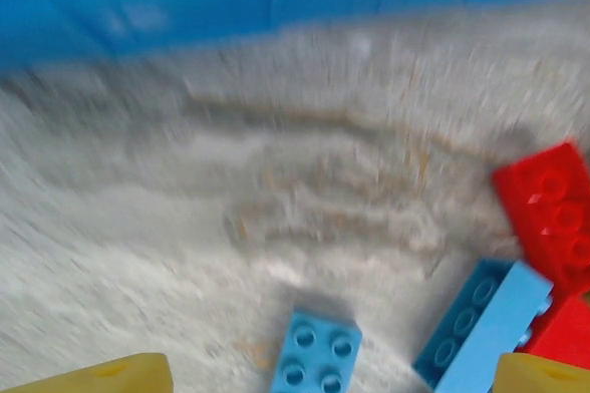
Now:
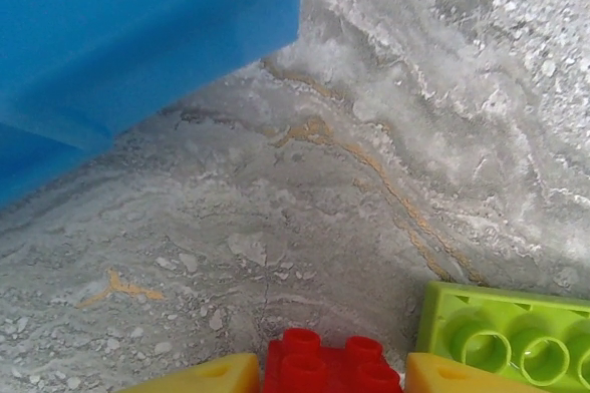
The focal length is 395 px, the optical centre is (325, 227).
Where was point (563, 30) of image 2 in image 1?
out of view
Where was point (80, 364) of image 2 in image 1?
[508, 101]
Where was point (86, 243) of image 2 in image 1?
[532, 44]
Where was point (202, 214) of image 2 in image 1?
[588, 51]
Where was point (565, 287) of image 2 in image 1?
out of view
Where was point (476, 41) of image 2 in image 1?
out of view
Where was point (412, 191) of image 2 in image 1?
out of view
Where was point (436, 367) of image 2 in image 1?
on the gripper
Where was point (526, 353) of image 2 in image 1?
out of view
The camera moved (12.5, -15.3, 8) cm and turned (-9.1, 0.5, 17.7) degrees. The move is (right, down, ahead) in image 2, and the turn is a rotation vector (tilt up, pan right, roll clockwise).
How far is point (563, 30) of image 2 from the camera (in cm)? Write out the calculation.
Match in image 1: out of view, so can't triangulate
Estimated depth ≈ 10.3 cm
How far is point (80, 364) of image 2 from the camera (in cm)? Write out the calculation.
Match in image 1: (508, 101)
Lens distortion: small
Without the rotation = (508, 101) rotated by (9.1, -0.5, -17.7) degrees = (458, -26)
Parallax in y = -26 - 364 = -390 px
Pixels from centre = -26 - 227 = -253 px
Depth = (focal length · move down - pixels from centre · move ahead) / parallax = (395 · (-15.3) - (-253) · 8) / (-390) = (-6043.5 - (-2024)) / (-390) = -4019.5 / (-390) = 10.3 cm
